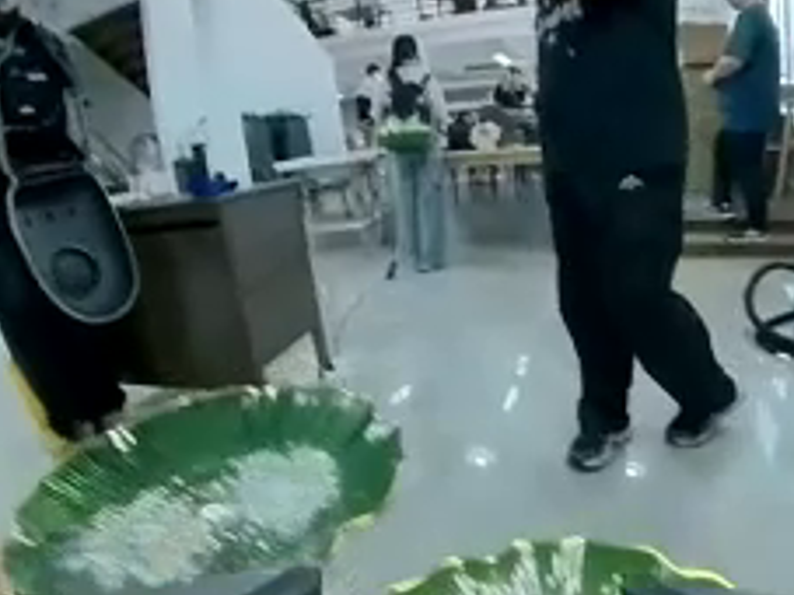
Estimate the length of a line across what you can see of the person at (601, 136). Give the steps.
Actual size ≈ 32.1 cm
Edge pixels: (539, 142), (685, 129)
Apparent size = √((685 − 539)² + (142 − 129)²) = 147 px
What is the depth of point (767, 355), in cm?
186.4
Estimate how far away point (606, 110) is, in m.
1.037
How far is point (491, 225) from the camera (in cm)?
440.6
